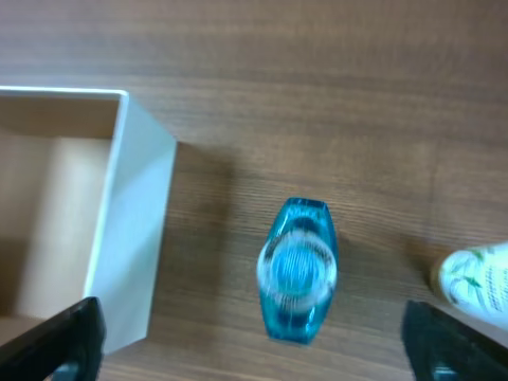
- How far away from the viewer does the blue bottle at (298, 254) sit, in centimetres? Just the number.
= 13.3
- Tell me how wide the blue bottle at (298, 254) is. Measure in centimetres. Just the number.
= 3.1
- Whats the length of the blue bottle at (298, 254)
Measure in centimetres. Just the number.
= 7.0
